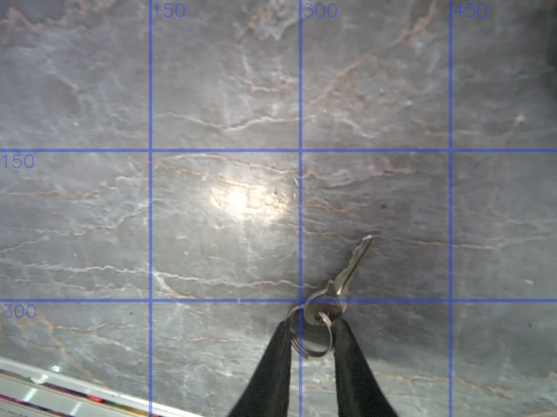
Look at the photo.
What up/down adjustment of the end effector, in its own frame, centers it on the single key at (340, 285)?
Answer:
up: 2.1 centimeters
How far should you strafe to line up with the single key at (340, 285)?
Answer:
right: 1.1 centimeters
